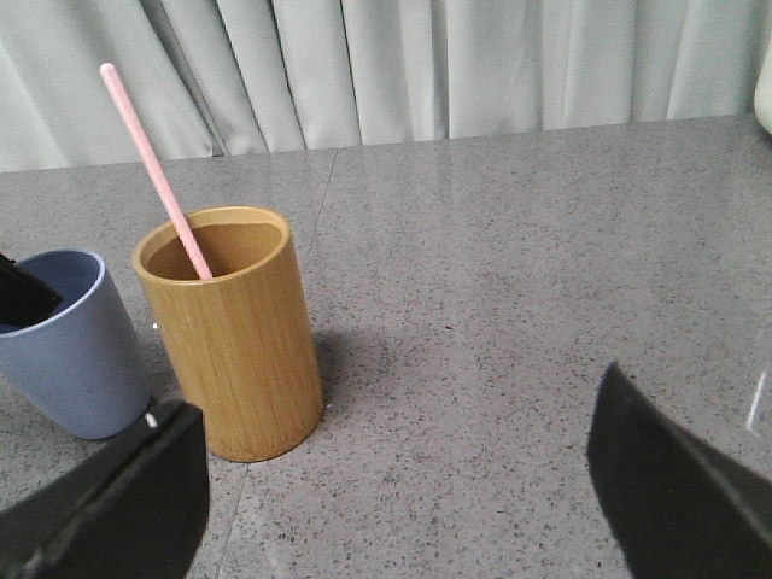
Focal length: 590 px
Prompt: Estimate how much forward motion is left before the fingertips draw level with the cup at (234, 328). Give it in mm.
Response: 172 mm

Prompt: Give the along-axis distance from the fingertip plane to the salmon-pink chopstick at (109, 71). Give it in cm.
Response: 23.0 cm

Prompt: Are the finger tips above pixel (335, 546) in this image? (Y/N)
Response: Y

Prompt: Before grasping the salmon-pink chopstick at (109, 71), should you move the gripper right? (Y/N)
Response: N

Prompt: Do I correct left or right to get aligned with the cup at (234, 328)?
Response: Left

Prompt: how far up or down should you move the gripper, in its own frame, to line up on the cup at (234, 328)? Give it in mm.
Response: Down 59 mm

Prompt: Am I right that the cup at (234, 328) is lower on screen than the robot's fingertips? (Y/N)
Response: N

